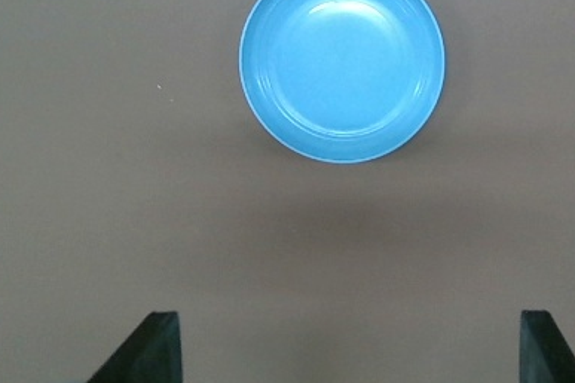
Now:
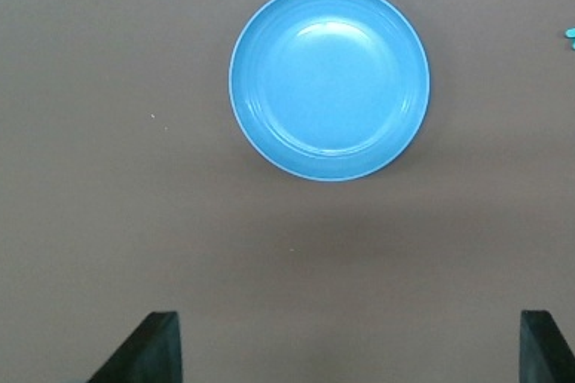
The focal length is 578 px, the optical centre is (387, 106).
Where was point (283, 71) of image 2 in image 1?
[294, 48]
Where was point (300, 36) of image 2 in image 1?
[314, 12]
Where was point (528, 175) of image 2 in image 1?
[538, 168]
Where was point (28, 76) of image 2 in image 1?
[33, 39]
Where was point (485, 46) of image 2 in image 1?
[503, 33]
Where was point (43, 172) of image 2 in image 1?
[44, 139]
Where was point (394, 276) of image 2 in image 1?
[396, 263]
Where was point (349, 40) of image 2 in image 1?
[364, 20]
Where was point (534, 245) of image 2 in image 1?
[540, 238]
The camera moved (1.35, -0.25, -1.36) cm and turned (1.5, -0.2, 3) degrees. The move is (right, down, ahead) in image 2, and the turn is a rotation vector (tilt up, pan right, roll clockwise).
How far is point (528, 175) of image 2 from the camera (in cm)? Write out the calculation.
Same point in image 1: (538, 168)
Lens distortion: small
Corrected for the turn = (538, 168) rotated by (-1.5, 0.2, -3) degrees = (544, 175)
Disparity in x = 544 - 528 = 16 px
Pixels from centre = 544 - 387 = 157 px
Depth = (focal length * move right - pixels from centre * move ahead) / disparity = (578 * 1.35 - 157 * (-1.36)) / 16 = (780.3 - (-213.52)) / 16 = 993.82 / 16 = 62.1 cm
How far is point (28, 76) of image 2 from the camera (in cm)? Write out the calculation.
Same point in image 1: (33, 39)
Lens distortion: small
Corrected for the turn = (33, 39) rotated by (-1.5, 0.2, -3) degrees = (34, 73)
Disparity in x = 34 - 28 = 6 px, too small to triangulate
Depth by eye ≈ 58.5 cm
